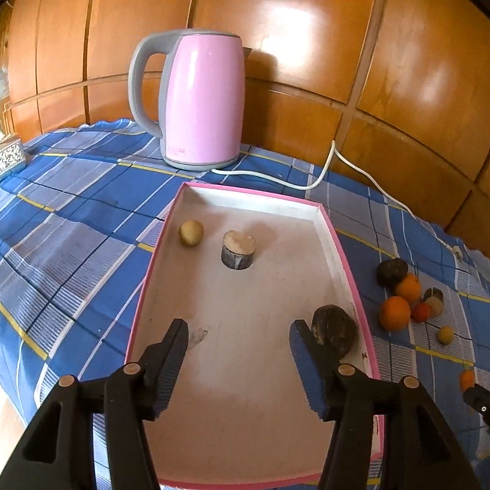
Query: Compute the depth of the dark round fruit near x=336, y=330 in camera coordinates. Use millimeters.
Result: Its depth is about 169 millimeters.
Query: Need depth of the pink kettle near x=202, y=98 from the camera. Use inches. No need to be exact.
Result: The camera is 11 inches from the pink kettle near x=202, y=98.
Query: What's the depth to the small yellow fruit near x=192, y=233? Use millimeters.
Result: 227 millimeters or so.
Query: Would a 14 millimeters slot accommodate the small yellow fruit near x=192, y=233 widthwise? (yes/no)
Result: No.
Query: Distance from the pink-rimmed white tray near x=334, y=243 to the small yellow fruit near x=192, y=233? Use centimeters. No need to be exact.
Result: approx 16 centimeters
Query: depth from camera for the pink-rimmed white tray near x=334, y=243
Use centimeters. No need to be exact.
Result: I'd say 24 centimeters.
